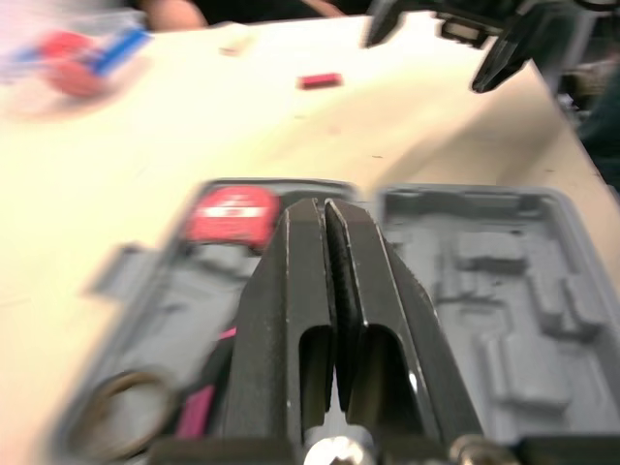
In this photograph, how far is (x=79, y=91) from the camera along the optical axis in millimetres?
481

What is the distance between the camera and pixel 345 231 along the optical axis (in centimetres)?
7.4

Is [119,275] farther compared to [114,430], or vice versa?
[119,275]

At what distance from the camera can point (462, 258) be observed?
0.22 meters

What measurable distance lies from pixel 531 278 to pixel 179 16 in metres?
0.85

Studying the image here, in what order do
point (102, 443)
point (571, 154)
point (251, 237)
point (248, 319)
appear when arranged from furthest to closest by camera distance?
point (571, 154) → point (251, 237) → point (102, 443) → point (248, 319)

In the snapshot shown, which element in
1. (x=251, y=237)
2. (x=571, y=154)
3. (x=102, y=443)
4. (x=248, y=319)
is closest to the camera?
(x=248, y=319)

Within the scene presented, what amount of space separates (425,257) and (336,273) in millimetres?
166

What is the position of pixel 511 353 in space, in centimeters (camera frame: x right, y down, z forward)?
(9.6, 5.7, 17.7)

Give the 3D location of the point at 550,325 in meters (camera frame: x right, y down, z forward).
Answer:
(0.118, 0.046, 0.182)

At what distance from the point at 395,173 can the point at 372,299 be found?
0.892 ft

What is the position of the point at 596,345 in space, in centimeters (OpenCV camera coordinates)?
(13.4, 5.3, 17.3)

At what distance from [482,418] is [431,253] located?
95 millimetres

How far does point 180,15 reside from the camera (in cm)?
78.5

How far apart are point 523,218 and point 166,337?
0.23m

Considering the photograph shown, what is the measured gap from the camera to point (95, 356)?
22.0 cm

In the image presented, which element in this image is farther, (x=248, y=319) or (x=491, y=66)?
(x=491, y=66)

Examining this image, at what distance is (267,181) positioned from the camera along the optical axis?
0.899 ft

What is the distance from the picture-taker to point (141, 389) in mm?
184

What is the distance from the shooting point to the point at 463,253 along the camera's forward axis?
0.23 meters

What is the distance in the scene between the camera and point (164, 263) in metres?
0.23

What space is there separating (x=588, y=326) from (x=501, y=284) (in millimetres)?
44
